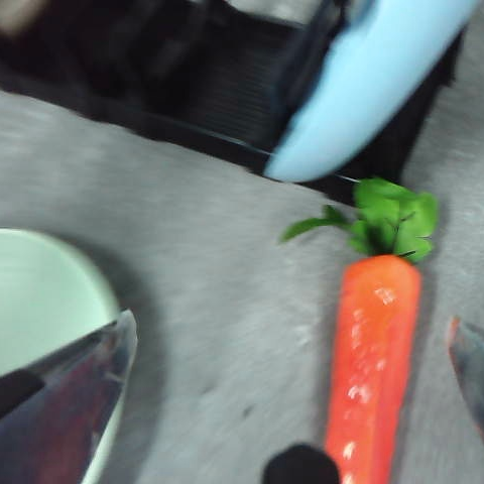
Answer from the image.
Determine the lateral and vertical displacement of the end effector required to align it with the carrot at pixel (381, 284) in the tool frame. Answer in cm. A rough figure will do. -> right by 4 cm, then down by 2 cm
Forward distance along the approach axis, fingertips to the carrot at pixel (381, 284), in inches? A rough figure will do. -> about 3 in
